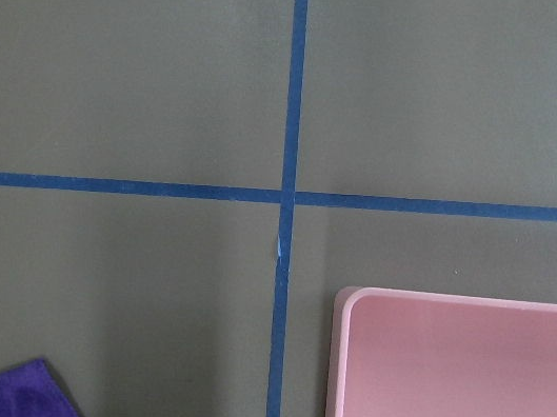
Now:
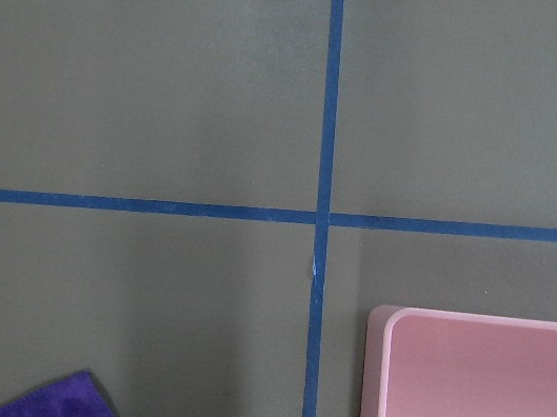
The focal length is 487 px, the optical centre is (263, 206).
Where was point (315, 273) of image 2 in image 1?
[280, 254]
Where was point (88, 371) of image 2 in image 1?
[44, 358]
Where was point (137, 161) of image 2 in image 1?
[92, 138]
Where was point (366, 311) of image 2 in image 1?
[332, 293]
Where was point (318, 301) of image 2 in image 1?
[283, 283]
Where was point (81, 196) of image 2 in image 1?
[34, 175]
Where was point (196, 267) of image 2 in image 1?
[155, 249]
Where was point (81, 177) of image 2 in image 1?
[33, 155]
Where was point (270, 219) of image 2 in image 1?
[233, 198]
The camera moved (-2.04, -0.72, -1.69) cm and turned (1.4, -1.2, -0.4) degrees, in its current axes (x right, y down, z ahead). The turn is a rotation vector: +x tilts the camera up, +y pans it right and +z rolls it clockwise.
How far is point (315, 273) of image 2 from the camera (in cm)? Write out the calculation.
Same point in image 1: (280, 254)
Lens distortion: small
Corrected for the turn = (280, 254) rotated by (-1.4, 1.2, 0.4) degrees = (290, 266)
Shift in x = 290 − 315 = -25 px
Pixels from centre = 290 − 263 = 27 px
Depth = (focal length × move right − pixels from centre × move ahead) ÷ shift = (487 × (-2.04) − 27 × (-1.69)) ÷ (-25) = (-993.48 − (-45.63)) ÷ (-25) = -947.85 ÷ (-25) = 37.9 cm
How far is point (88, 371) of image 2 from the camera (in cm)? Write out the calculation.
Same point in image 1: (44, 358)
Lens distortion: small
Corrected for the turn = (44, 358) rotated by (-1.4, 1.2, 0.4) degrees = (53, 368)
Shift in x = 53 − 88 = -35 px
Pixels from centre = 53 − 263 = -210 px
Depth = (focal length × move right − pixels from centre × move ahead) ÷ shift = (487 × (-2.04) − (-210) × (-1.69)) ÷ (-35) = (-993.48 − 354.9) ÷ (-35) = -1348.38 ÷ (-35) = 38.5 cm
